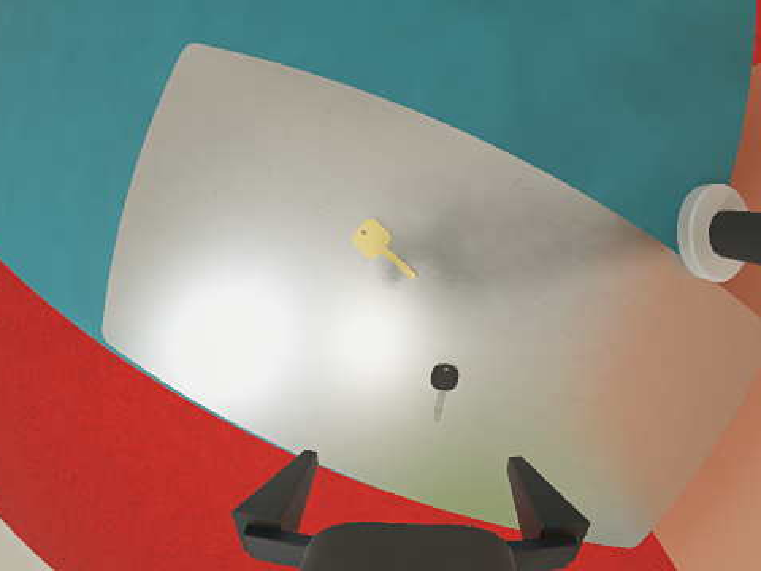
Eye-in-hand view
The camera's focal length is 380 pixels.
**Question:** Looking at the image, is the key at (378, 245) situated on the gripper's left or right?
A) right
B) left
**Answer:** B

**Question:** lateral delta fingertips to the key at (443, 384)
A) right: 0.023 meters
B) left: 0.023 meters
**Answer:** A

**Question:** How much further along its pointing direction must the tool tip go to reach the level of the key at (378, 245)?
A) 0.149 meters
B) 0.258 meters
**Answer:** A

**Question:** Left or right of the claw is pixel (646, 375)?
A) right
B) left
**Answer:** A

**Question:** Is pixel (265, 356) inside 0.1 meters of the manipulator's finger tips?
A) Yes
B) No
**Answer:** B

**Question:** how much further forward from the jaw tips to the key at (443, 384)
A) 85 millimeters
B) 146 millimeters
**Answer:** B

